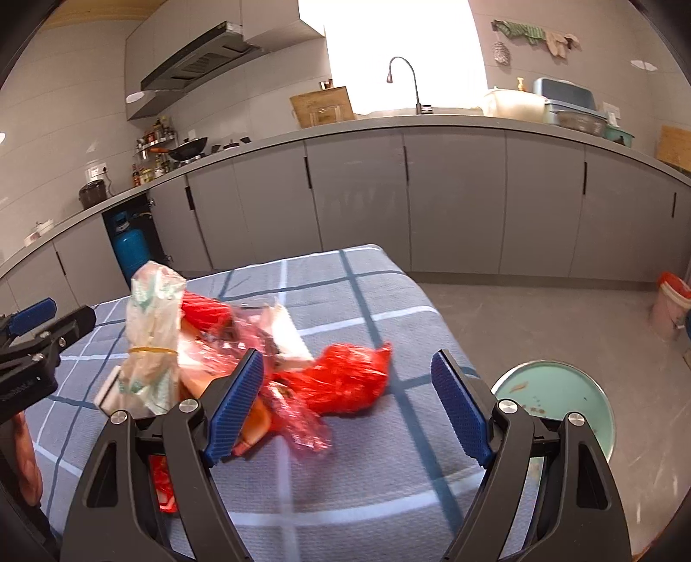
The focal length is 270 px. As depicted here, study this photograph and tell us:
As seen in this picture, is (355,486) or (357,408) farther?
(357,408)

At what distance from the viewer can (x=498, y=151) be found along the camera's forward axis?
83.4 centimetres

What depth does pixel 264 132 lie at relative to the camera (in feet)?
5.20

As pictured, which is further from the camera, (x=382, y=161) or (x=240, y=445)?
(x=382, y=161)

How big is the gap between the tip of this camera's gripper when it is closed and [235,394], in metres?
0.06

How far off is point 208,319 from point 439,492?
25.5cm

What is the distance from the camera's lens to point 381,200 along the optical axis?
109.4cm

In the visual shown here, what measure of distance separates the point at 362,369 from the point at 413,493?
0.10 meters

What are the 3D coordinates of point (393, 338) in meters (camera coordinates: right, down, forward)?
(0.050, 0.057, 0.277)

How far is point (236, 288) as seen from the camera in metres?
0.41

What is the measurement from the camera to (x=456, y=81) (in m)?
1.11

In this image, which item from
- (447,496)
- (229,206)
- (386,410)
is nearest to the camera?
(447,496)

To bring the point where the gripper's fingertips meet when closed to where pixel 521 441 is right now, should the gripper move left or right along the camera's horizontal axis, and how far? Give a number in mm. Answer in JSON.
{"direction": "right", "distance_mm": 47}

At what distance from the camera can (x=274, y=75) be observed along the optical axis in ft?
4.41

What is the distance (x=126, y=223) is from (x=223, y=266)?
0.89 m

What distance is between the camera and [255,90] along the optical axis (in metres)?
1.43

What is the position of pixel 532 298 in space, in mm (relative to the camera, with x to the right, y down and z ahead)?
(863, 69, 1015)

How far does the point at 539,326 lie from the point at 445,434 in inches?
39.38

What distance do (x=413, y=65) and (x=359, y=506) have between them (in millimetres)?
1785

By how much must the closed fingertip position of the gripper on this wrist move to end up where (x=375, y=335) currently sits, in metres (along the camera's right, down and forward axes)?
(0.030, 0.019, 0.156)

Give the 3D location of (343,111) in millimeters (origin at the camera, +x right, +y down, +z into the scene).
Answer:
(-14, -985, 1297)

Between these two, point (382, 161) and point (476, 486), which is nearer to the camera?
point (476, 486)

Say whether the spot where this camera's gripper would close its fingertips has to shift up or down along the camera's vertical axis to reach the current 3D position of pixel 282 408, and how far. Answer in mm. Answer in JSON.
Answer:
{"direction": "down", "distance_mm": 51}

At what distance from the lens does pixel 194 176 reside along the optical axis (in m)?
1.28

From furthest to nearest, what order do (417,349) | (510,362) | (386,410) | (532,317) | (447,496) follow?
1. (532,317)
2. (510,362)
3. (417,349)
4. (386,410)
5. (447,496)

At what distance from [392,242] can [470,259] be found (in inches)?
14.43

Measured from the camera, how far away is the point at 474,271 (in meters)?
1.14
